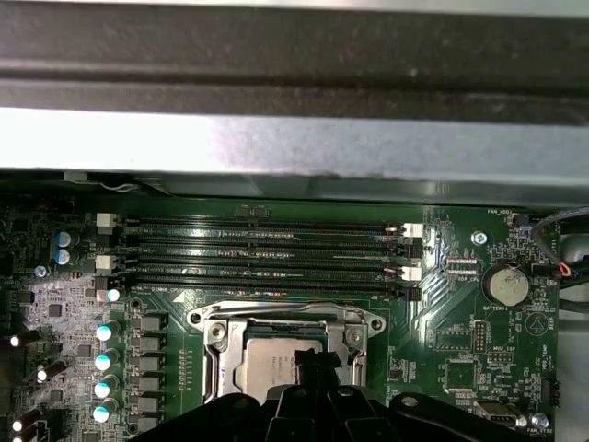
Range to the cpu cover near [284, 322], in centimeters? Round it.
19 cm.

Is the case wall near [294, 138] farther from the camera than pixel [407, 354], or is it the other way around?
Pixel [407, 354].

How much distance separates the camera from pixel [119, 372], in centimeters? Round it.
19 cm.

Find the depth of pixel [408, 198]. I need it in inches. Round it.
7 in.

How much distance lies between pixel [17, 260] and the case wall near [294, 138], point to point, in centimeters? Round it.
21 cm.

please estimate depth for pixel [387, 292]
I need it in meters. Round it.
0.19 m.

